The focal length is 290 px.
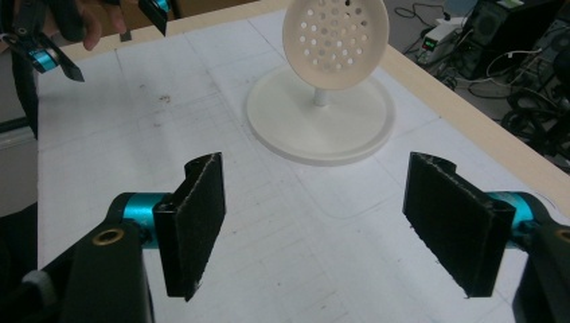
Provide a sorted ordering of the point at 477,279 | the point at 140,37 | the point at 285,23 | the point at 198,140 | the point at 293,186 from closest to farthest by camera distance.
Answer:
the point at 477,279 < the point at 285,23 < the point at 293,186 < the point at 198,140 < the point at 140,37

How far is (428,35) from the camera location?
1512 millimetres

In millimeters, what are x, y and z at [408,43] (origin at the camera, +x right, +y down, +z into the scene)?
(743, -707, 1753)

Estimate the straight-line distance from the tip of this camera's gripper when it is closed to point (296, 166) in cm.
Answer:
24.3

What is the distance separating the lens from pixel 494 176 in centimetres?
34.7

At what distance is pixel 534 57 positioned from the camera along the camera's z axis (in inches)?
52.07

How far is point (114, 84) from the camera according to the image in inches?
17.91

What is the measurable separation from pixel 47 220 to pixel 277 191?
0.248 metres

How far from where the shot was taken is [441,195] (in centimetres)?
8.1

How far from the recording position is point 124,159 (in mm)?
362

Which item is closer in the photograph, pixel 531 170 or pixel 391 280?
pixel 391 280

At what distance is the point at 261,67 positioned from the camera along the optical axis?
481 millimetres

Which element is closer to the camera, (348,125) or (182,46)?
(348,125)

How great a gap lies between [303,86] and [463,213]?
15.08 inches

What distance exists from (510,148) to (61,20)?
0.539 m

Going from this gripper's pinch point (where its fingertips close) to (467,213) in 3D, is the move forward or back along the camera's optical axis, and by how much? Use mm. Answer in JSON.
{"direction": "back", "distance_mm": 41}

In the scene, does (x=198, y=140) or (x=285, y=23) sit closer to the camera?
(x=285, y=23)

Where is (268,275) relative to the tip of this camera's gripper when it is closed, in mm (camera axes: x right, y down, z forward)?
(-24, 101, 163)

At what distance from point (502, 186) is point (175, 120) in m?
0.419

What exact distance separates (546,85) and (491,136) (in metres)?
1.413

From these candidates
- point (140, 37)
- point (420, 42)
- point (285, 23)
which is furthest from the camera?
point (420, 42)

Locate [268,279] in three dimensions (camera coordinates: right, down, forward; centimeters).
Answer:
(-1.5, 11.1, 27.3)

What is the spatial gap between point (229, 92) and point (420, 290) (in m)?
0.353

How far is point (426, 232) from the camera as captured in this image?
90 mm

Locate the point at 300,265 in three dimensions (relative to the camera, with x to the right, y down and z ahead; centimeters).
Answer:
(1.5, 10.1, 28.1)

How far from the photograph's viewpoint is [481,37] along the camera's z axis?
4.544ft

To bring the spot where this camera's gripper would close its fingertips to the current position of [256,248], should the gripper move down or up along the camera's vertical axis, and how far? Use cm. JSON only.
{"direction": "down", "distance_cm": 8.0}
